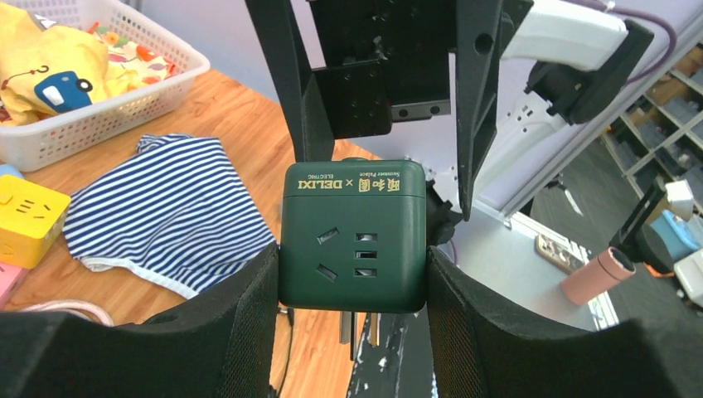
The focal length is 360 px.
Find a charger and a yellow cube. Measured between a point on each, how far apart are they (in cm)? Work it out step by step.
Charger: pixel (352, 219), depth ~ 13.0 cm
Yellow cube: pixel (32, 205), depth ~ 34.7 cm
Offset in the image plane ~ 31.8 cm
Depth offset = 34.7 - 13.0 = 21.7 cm
Straight-line distance = sqrt(offset in the image plane**2 + depth offset**2) = sqrt(31.8**2 + 21.7**2) = 38.5 cm
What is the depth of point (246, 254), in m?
0.491
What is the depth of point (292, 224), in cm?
13.5
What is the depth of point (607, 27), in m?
0.375
